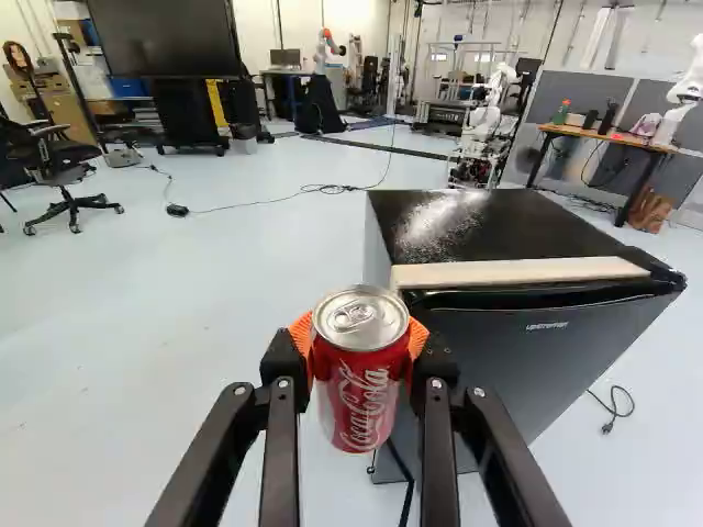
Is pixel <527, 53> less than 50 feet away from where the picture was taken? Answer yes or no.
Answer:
yes
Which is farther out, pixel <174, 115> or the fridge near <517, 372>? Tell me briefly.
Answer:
Farther: pixel <174, 115>
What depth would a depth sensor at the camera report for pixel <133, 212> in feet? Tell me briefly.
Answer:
Looks like 7.3 feet.
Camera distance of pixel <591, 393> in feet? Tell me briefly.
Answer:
Approximately 3.7 feet.
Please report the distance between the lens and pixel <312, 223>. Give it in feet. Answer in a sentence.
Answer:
I'd estimate 7.2 feet.
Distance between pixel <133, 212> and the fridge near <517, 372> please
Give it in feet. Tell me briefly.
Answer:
Around 9.7 feet, point to point.
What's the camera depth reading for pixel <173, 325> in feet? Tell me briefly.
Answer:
4.1 feet or so.
